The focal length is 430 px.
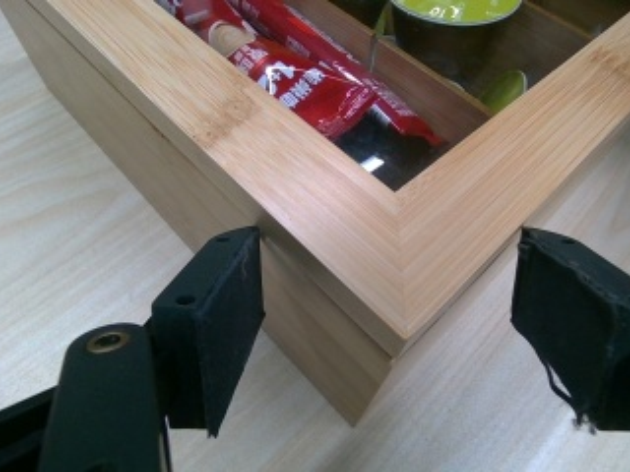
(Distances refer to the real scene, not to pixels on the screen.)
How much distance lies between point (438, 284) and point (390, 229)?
1.7 cm

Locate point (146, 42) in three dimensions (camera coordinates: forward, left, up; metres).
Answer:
(0.104, 0.039, 0.046)

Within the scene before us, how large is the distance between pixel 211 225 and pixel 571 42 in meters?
0.154

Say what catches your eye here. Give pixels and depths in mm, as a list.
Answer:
- box (331, 197): 93 mm

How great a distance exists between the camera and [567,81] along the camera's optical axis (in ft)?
0.340

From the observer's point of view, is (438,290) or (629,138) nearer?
(438,290)

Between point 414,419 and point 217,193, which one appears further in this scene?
point 414,419

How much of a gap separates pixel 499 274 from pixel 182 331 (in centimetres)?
15.3

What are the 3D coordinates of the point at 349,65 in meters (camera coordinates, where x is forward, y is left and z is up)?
(0.142, -0.012, 0.057)

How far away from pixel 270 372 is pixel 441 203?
4.05 inches

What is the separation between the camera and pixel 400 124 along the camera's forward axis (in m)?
0.129

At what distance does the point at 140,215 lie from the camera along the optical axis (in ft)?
0.637

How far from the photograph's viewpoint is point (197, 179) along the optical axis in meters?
0.102

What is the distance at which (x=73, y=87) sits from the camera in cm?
18.0

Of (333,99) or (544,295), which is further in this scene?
(333,99)

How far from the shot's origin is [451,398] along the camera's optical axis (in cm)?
15.3

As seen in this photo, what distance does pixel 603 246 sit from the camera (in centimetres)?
19.0

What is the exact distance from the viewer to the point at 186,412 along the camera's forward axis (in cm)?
7.1
